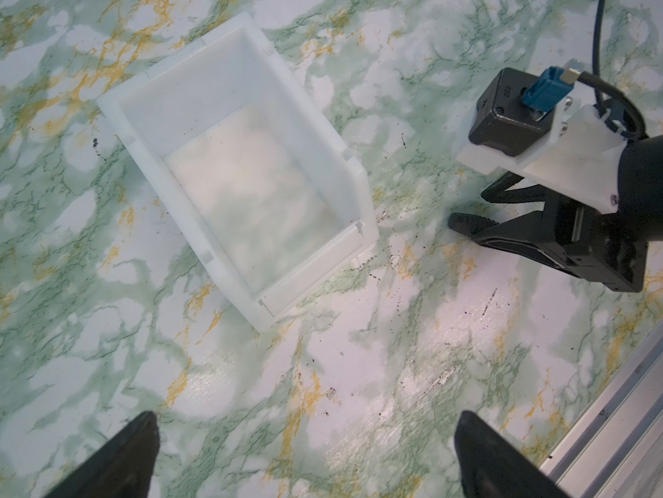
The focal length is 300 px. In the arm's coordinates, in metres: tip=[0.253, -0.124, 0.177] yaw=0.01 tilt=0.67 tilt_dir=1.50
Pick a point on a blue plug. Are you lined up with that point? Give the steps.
Blue plug: pixel (536, 93)
Spot straight below the gripper: (286, 360)
Error right in the image ≈ 0.121 m
Error up in the image ≈ 0.135 m
Image right, in the arm's axes = (cos(yaw), sin(yaw)) = (cos(0.01), sin(0.01)) = (1.000, 0.010)
Image up, in the arm's axes = (-sin(yaw), cos(yaw)) = (-0.010, 1.000)
Move = error right · image right + error up · image up = 0.121 · (1.000, 0.010) + 0.135 · (-0.010, 1.000) = (0.120, 0.136) m
Goal = tip + move = (0.253, -0.124) + (0.120, 0.136) = (0.373, 0.012) m
Length of the move = √(0.120² + 0.136²) = 0.181 m
Lined up (within 0.02 m)? 0.181 ≥ 0.02, so no
